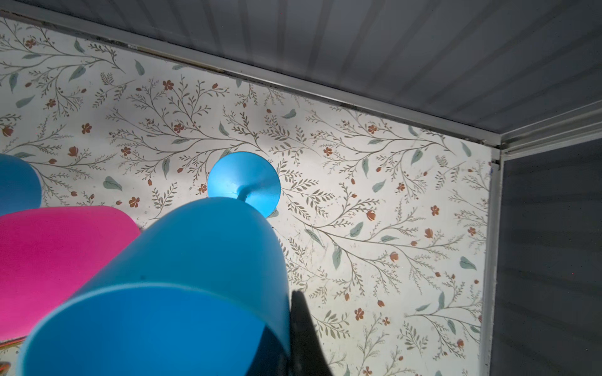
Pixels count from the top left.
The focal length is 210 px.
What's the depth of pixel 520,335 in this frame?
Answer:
35.5 cm.
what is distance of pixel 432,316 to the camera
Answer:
34.7 cm.
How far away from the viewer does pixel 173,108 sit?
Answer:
36.3 cm.
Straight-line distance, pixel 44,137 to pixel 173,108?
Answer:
20.6 cm.
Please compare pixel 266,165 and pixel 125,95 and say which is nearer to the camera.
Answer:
Pixel 266,165.
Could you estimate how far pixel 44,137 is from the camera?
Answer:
34.1 cm.
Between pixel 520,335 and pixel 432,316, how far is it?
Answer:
15.7 cm.
